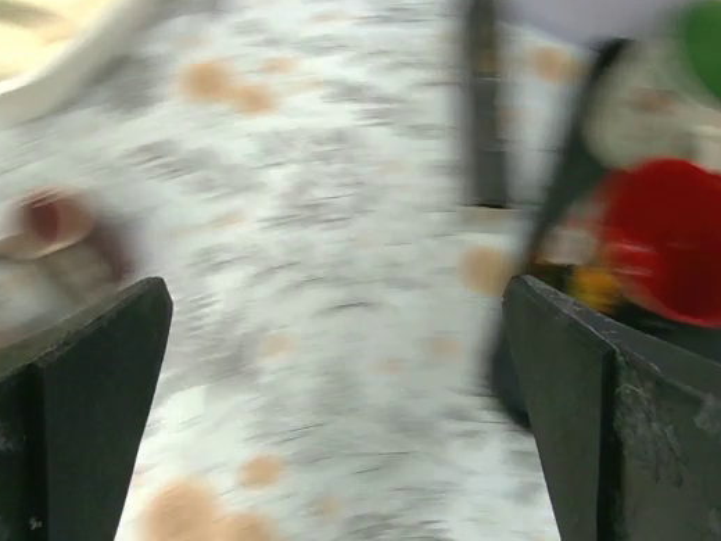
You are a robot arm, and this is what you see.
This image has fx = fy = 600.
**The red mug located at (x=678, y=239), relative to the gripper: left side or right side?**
right

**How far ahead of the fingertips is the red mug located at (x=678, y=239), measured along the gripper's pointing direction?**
about 142mm

